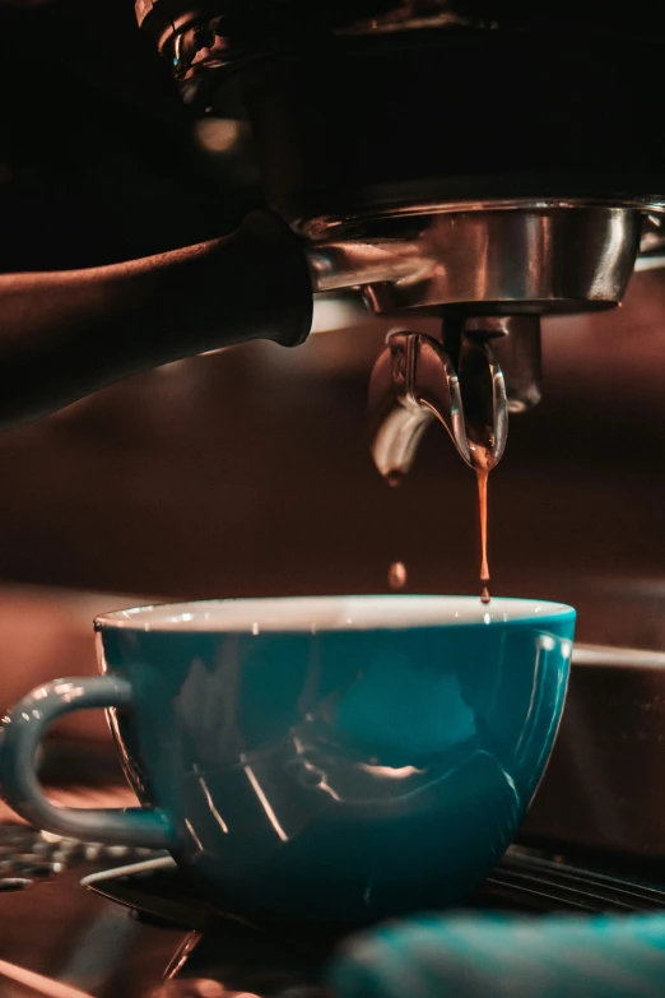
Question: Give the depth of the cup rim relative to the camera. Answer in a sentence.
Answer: The camera is separated from the cup rim by 17.3 inches.

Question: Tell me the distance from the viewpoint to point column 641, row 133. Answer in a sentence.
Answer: The range from the camera to point column 641, row 133 is 13.9 inches.

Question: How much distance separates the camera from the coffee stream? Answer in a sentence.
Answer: The distance between the camera and the coffee stream comes out to 15.6 inches.

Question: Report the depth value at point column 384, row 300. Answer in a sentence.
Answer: Measured from the camera, point column 384, row 300 is 15.4 inches away.

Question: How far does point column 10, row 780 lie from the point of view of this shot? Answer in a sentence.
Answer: The distance from the camera to point column 10, row 780 is 14.2 inches.

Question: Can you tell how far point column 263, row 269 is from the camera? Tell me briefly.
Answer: Point column 263, row 269 is at a depth of 14.6 inches.

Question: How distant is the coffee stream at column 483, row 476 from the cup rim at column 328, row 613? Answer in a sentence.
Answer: The segment joining the cup rim at column 328, row 613 and the coffee stream at column 483, row 476 has a length of 2.4 inches.

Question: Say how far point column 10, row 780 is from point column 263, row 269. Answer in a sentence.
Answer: As the crow flies, point column 10, row 780 to point column 263, row 269 is 4.1 inches.

